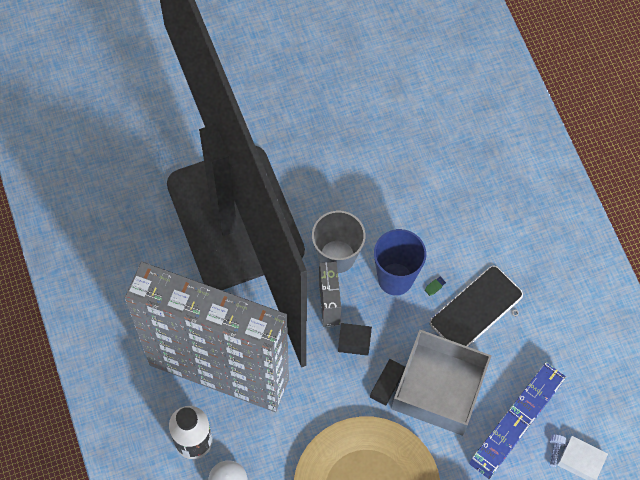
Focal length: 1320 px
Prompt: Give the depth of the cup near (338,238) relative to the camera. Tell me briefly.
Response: Along the camera's viewing axis, the cup near (338,238) is 2.10 metres out.

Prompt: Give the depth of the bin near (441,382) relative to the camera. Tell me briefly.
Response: Along the camera's viewing axis, the bin near (441,382) is 2.02 metres out.

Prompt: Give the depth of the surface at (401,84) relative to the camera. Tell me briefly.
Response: Along the camera's viewing axis, the surface at (401,84) is 2.22 metres out.

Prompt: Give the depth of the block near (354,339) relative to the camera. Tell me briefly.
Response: Along the camera's viewing axis, the block near (354,339) is 2.01 metres out.

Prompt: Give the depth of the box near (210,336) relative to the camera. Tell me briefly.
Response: Along the camera's viewing axis, the box near (210,336) is 1.76 metres out.

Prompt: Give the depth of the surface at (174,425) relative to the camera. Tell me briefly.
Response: Along the camera's viewing axis, the surface at (174,425) is 1.88 metres out.

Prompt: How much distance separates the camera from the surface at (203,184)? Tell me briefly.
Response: The surface at (203,184) is at a depth of 2.13 metres.

